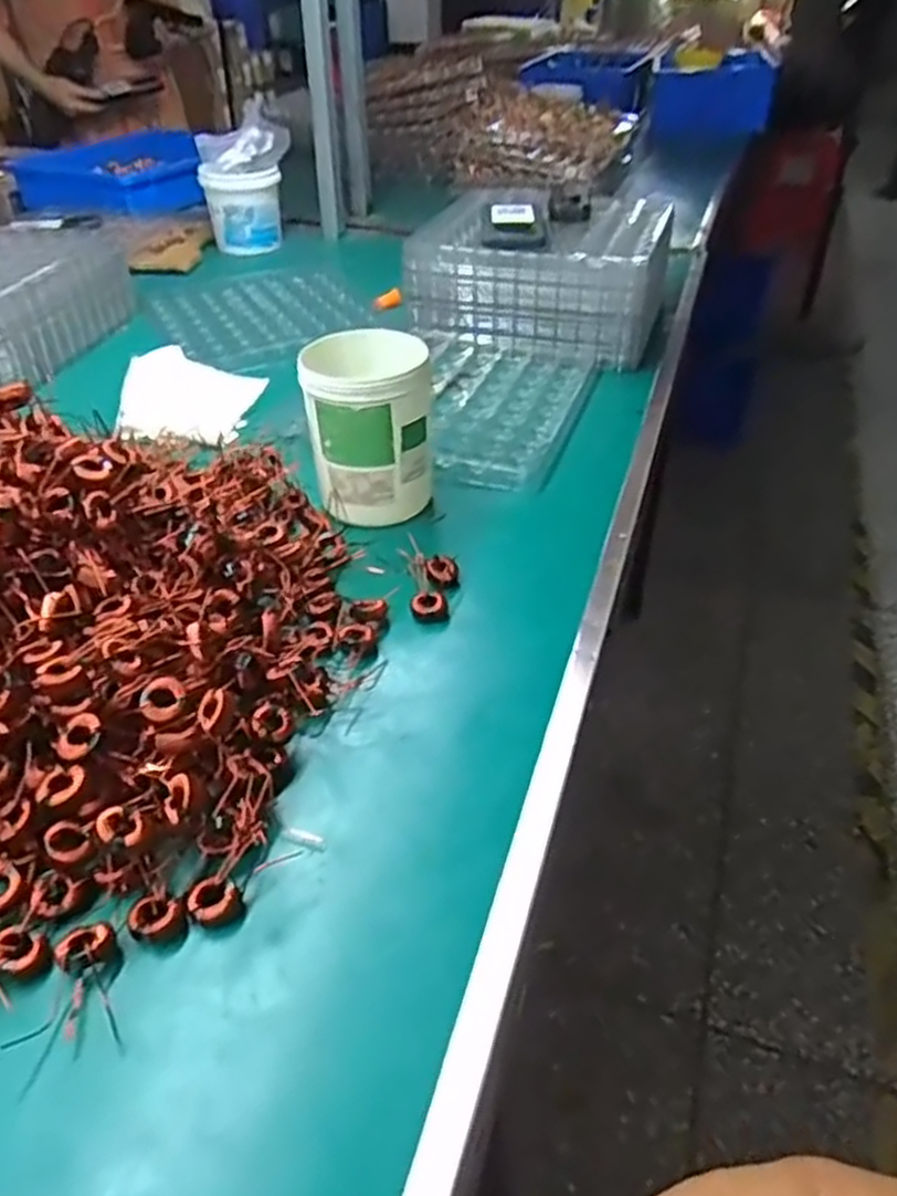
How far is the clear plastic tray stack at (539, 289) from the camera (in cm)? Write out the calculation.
Edges: (402, 277), (665, 277)
Physical size ≈ 32.9 cm
Apparent size = 665 − 402 = 263 px
Focal length ≈ 830 px
Distance from the camera = focal length × physical size / apparent size = 830 × 32.9 / 263 = 103.8 cm
